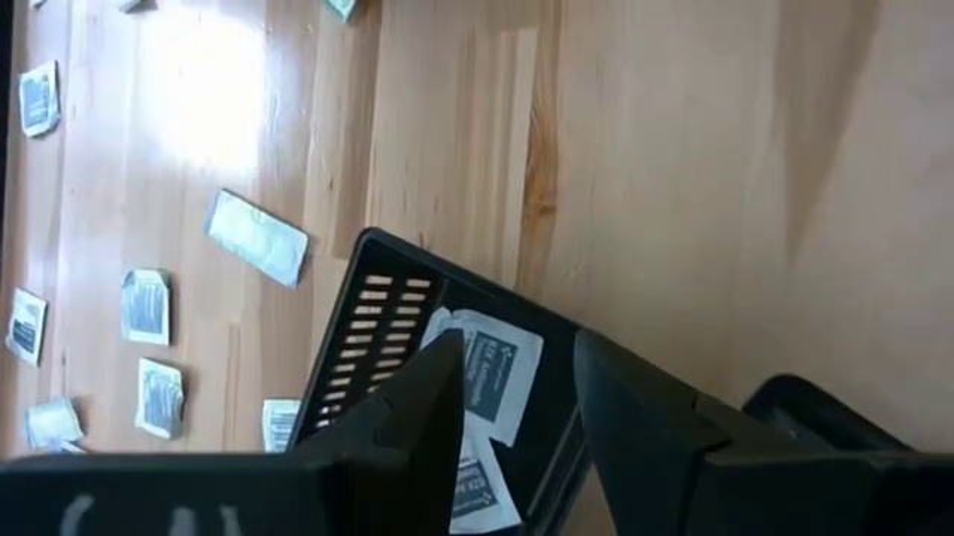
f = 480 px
Before grasping the thin white packet at (x=246, y=230), should you move the gripper right?
Answer:
No.
If the hand keeps moving straight where it points, how far until the fingertips are level with the thin white packet at (x=246, y=230) (cm)? Digits only.
Answer:
18.8
